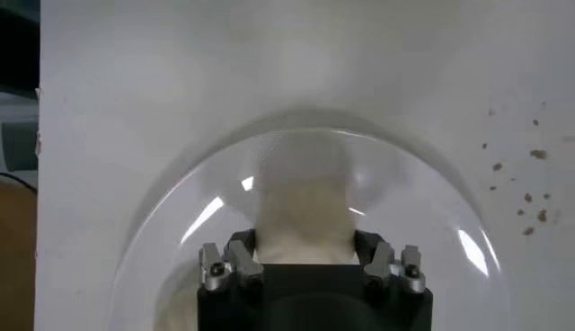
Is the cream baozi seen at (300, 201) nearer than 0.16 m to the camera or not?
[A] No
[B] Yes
[A]
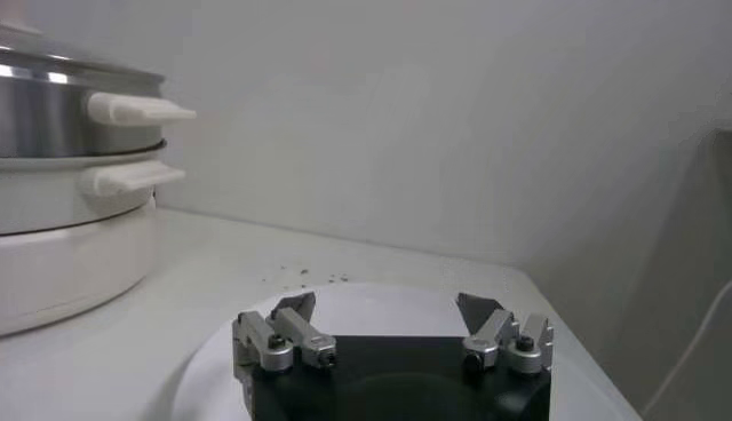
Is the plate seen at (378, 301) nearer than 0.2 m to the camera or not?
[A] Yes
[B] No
[B]
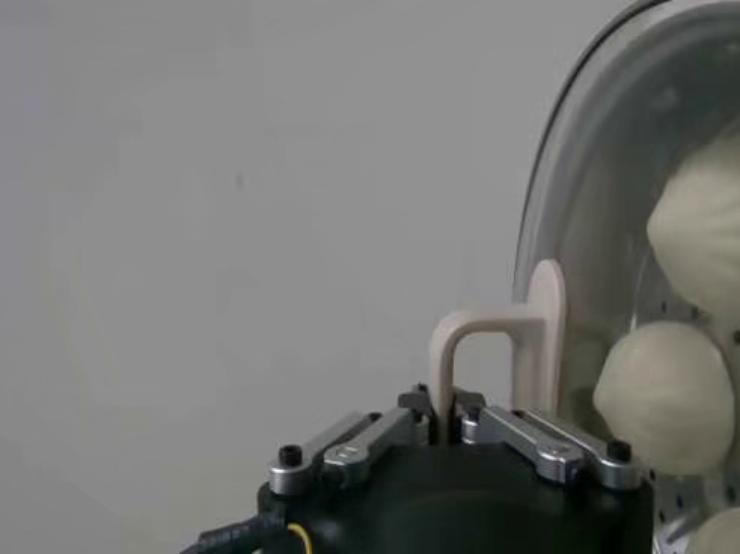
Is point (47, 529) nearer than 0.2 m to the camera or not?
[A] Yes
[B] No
[B]
